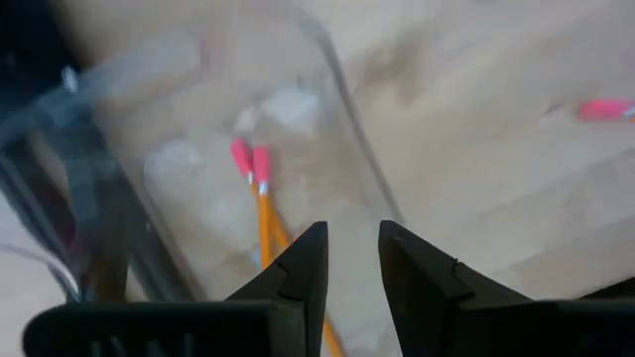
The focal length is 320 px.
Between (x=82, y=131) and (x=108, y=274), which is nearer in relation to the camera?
(x=108, y=274)

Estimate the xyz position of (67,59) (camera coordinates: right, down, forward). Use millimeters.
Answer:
(-163, -79, 205)

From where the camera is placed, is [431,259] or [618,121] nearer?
[431,259]

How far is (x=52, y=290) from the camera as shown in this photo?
26.0 cm

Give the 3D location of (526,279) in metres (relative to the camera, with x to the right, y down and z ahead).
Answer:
(0.157, 0.075, 0.242)

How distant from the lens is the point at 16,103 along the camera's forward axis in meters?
0.208

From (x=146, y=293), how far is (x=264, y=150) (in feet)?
0.451

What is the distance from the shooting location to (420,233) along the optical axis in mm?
239

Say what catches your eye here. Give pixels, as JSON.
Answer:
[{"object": "clear bin", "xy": [342, 90]}]

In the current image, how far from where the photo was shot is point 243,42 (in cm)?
22.1

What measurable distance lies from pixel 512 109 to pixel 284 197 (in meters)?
0.173

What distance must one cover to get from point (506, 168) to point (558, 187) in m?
0.041

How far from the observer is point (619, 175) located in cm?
22.6

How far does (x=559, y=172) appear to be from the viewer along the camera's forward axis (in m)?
0.228

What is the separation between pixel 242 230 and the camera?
24.4 centimetres

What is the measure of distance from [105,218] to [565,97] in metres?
0.322

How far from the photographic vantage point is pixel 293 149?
9.15 inches
